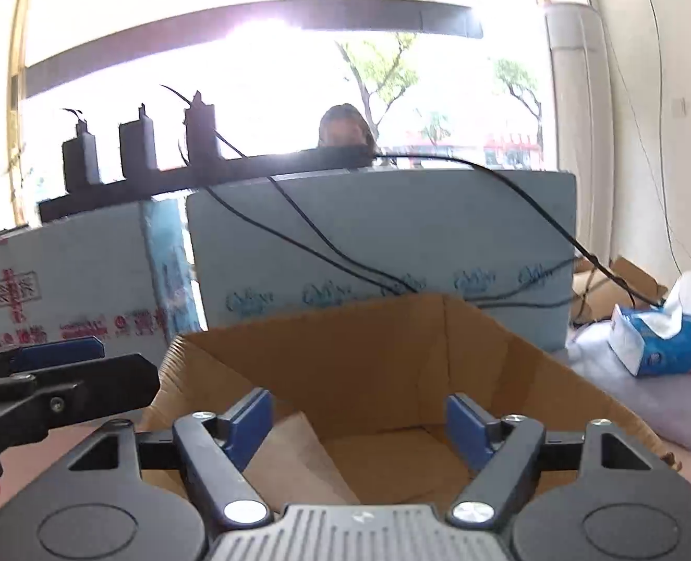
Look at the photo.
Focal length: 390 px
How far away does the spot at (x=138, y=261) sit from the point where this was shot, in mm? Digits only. 383
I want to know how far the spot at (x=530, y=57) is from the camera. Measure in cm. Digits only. 216.3
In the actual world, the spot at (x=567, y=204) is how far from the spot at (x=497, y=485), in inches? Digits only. 17.1
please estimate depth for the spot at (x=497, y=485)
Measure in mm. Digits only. 59
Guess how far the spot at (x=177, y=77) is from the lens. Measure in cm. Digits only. 224.3
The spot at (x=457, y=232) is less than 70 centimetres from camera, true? Yes
